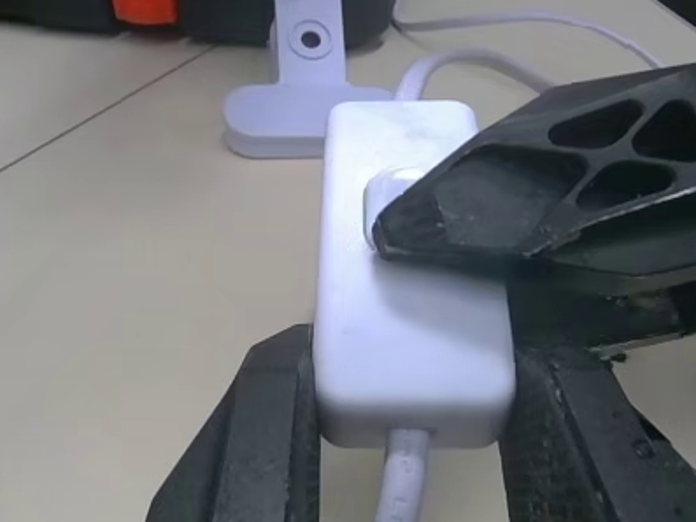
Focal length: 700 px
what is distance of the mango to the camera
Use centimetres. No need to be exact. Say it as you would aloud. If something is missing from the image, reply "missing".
missing
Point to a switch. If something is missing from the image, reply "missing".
409,270
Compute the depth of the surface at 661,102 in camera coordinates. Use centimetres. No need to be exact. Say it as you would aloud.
eight centimetres
